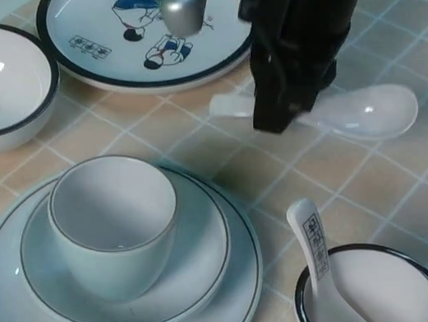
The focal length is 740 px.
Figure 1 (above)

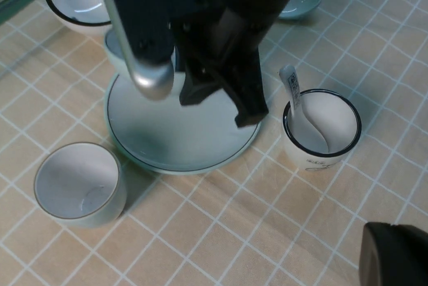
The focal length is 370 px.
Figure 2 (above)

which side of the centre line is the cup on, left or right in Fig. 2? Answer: right
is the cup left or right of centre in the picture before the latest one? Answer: left
